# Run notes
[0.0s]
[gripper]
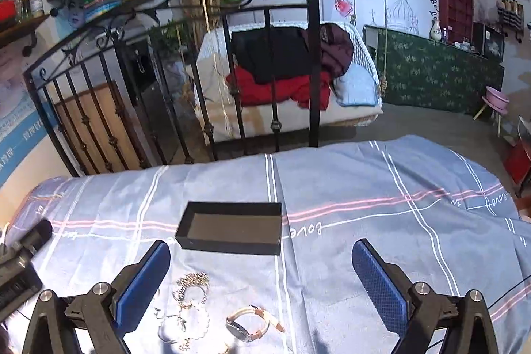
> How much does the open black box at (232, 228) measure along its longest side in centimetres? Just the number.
20.7
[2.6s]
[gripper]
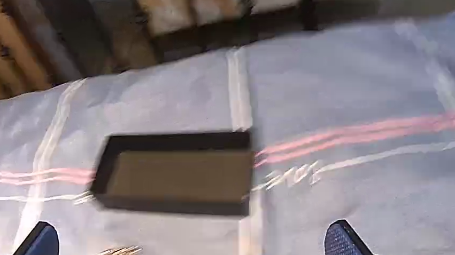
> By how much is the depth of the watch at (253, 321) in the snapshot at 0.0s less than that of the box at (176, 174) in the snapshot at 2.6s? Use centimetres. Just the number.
12.6
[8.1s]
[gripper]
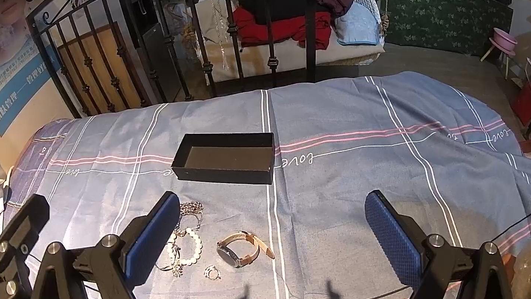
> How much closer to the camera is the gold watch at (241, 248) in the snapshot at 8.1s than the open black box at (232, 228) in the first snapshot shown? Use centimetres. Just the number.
12.3
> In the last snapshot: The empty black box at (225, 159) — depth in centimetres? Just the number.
46.9
